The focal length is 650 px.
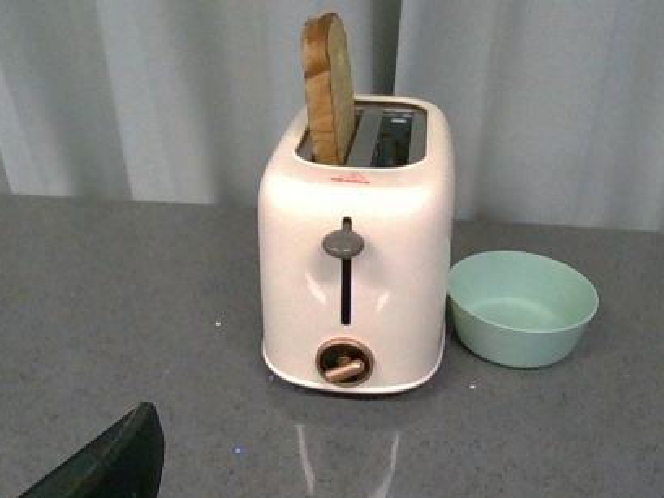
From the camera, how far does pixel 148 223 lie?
734 mm

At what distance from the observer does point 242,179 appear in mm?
764

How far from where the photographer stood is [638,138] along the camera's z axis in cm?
67.9

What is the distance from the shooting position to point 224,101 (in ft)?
2.363

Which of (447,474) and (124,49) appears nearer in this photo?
(447,474)

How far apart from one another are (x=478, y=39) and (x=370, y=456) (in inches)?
16.62

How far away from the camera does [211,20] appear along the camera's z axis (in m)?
0.676

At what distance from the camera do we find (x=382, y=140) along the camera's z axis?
504 millimetres

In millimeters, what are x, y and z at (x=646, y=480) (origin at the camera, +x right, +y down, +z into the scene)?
(199, 147, 391)

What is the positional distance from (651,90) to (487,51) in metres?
0.174

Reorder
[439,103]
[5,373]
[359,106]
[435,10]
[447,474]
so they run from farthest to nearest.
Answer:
1. [439,103]
2. [435,10]
3. [359,106]
4. [5,373]
5. [447,474]

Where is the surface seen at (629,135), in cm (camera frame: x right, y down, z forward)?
(31.3, -11.9, 67.8)

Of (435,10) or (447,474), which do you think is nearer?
(447,474)

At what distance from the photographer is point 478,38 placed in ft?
2.090

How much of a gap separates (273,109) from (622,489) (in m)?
0.490

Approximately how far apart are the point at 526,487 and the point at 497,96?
42.0 cm

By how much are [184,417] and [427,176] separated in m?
0.234

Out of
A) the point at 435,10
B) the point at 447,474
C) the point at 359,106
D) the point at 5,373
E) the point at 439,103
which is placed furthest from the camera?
the point at 439,103

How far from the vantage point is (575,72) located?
646 mm

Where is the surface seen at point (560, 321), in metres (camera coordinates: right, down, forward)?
(0.192, 0.061, 0.533)

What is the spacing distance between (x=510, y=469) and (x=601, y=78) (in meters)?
0.423

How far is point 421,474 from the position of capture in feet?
1.313

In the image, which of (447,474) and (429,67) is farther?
(429,67)
